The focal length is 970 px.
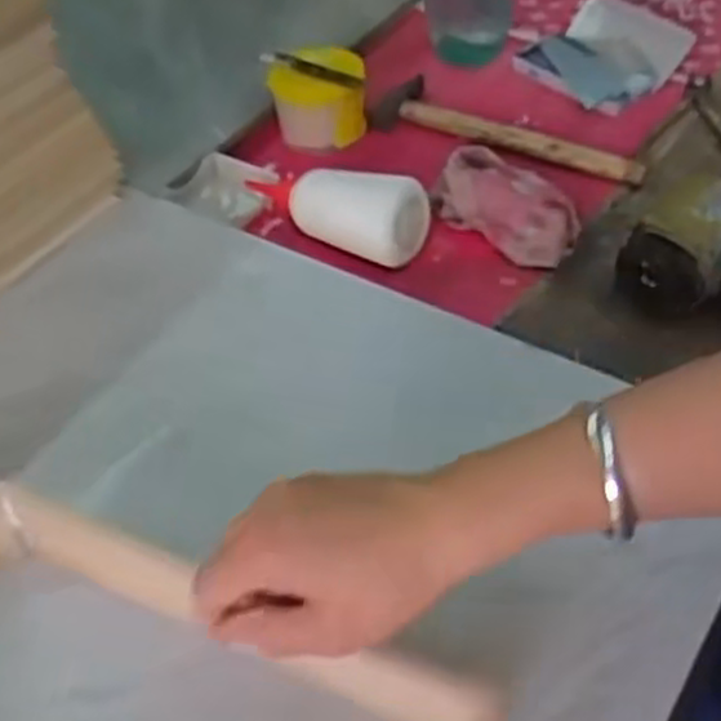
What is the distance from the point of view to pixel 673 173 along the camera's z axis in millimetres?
769

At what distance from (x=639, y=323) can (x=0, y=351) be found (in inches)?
17.27

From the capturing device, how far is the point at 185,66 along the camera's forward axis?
0.93 meters

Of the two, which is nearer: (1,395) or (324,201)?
(1,395)

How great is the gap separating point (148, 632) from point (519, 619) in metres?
0.19

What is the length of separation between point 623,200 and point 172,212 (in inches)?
13.98

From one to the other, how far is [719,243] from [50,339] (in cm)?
46.4

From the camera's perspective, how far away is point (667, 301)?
0.65m

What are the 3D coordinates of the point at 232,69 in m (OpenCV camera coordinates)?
(-0.120, -0.278, 0.949)

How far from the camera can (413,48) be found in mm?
940

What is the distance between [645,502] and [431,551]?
0.09 meters

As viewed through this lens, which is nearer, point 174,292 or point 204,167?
point 174,292

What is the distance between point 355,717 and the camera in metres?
0.47

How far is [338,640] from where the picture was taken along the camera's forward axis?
0.41m

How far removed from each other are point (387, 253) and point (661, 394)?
346mm

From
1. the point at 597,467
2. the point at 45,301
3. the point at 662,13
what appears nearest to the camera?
the point at 597,467

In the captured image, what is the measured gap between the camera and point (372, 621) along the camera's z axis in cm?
40.2

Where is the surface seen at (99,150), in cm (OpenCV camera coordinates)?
(-19.4, -15.7, 75.0)

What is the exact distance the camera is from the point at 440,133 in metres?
0.86

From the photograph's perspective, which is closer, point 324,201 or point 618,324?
point 618,324

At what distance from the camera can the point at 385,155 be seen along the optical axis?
859 millimetres

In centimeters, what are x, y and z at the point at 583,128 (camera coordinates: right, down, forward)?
(19.8, -20.5, 85.4)

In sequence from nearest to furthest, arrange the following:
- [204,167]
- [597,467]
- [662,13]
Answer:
[597,467], [204,167], [662,13]
